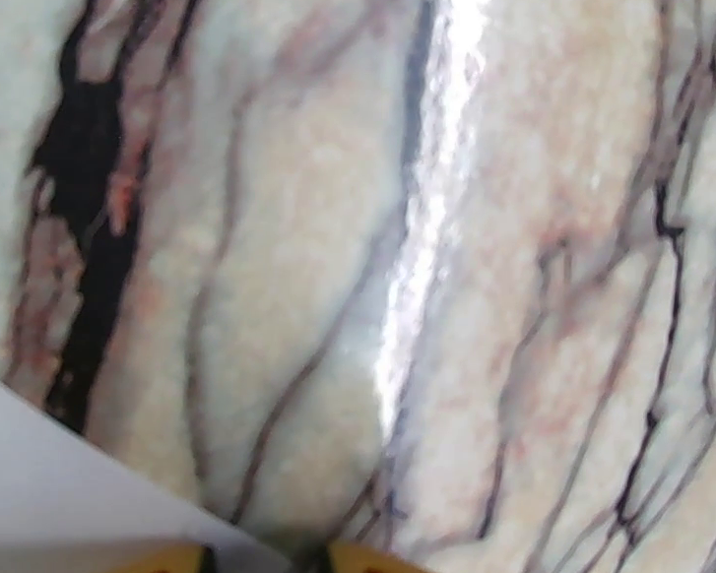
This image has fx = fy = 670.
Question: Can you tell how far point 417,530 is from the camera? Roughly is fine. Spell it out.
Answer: four inches

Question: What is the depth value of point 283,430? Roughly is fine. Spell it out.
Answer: four inches

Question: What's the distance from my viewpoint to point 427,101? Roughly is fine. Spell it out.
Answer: three inches

